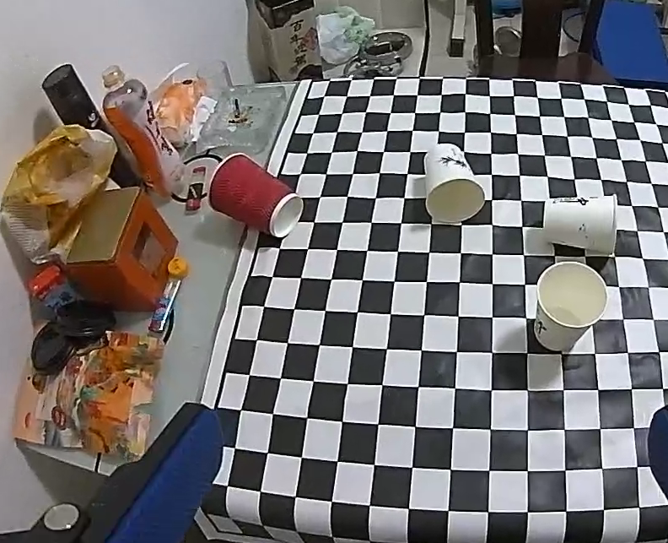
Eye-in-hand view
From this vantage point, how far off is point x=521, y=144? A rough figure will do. ~69 cm
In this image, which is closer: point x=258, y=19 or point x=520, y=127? point x=520, y=127
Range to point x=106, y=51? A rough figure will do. ~73 cm
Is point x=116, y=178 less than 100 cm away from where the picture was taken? yes
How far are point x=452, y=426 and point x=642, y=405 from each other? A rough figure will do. ~20 cm
